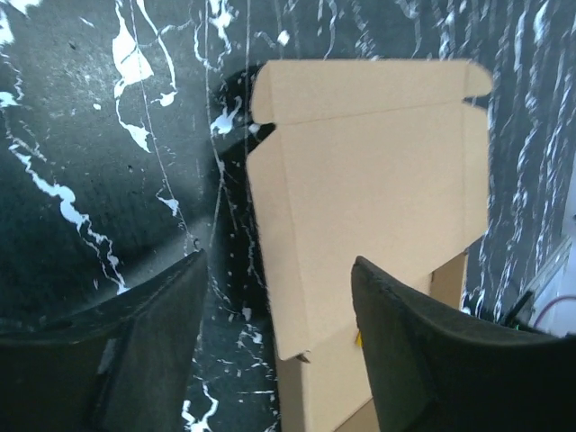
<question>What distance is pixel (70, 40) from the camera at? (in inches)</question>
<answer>5.0in</answer>
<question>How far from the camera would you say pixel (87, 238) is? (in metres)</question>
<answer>0.145m</answer>
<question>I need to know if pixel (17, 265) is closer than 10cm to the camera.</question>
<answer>Nope</answer>
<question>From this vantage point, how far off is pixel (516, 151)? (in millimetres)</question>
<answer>422mm</answer>
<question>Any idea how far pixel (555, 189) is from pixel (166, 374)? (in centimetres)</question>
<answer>68.4cm</answer>
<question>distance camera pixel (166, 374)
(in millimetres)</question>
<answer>93mm</answer>
